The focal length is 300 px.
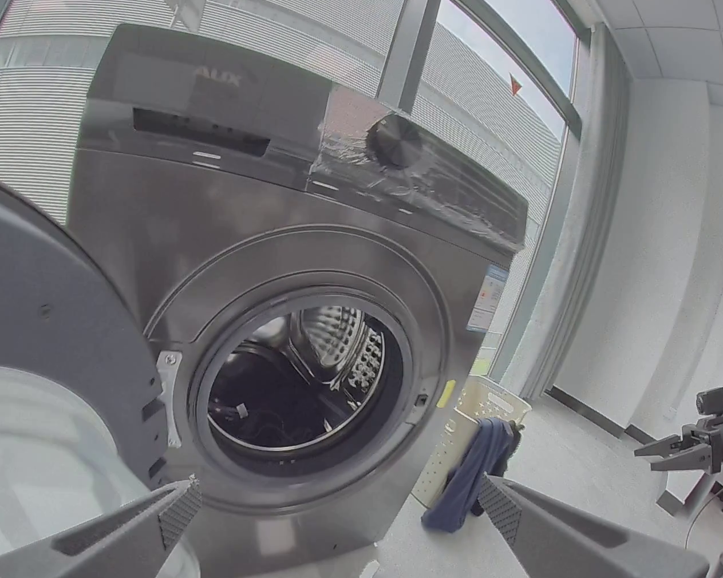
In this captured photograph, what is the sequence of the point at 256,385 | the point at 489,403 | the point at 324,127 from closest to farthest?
the point at 324,127 < the point at 256,385 < the point at 489,403

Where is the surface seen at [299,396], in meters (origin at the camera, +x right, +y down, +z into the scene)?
(-0.150, 0.258, 0.673)

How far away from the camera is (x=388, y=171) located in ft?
1.01

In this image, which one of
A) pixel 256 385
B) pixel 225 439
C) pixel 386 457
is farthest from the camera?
pixel 256 385

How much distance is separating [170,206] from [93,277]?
0.11m

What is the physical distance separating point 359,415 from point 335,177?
400mm

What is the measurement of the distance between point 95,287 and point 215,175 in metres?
0.14

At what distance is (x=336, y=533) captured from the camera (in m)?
0.47

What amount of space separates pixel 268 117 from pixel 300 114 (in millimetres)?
31

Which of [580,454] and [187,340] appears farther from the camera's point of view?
[580,454]

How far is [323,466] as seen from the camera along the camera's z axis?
42.1cm

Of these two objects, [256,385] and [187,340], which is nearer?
[187,340]

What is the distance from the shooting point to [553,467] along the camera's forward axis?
1.13 meters

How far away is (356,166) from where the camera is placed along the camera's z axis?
0.949ft

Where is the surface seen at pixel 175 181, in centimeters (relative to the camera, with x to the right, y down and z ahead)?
(-15.5, -9.7, 22.1)

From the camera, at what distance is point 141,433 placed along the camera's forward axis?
0.627 feet

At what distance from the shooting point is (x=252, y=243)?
0.27 metres

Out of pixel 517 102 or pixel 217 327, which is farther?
pixel 517 102

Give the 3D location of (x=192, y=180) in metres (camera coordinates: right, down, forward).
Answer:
(-0.142, -0.098, 0.227)

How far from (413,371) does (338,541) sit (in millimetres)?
427

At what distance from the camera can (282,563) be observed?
17.01 inches

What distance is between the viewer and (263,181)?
0.26 m

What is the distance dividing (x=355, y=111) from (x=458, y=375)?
0.42 metres
